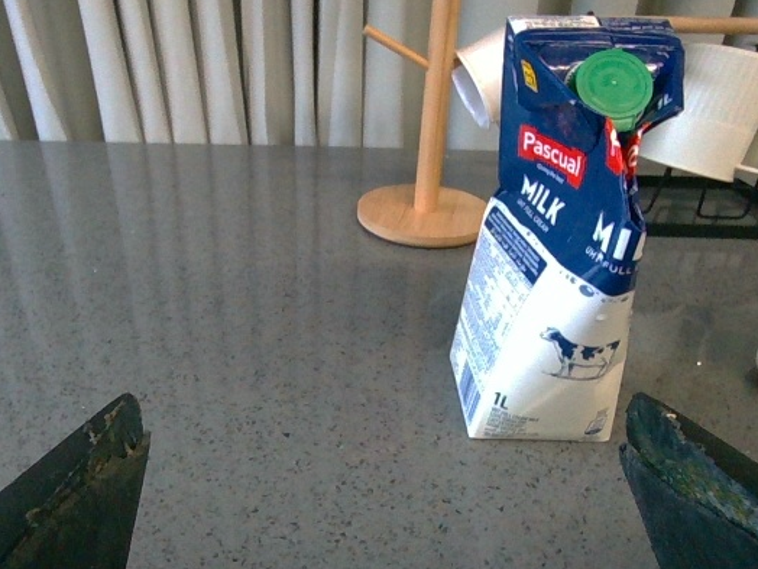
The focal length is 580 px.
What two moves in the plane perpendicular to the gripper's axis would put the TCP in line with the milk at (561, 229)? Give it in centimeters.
You'd move 9.3 centimeters right and 3.4 centimeters down.
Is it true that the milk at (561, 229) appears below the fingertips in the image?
No.
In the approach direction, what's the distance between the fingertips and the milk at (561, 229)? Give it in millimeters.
145 millimeters ahead.
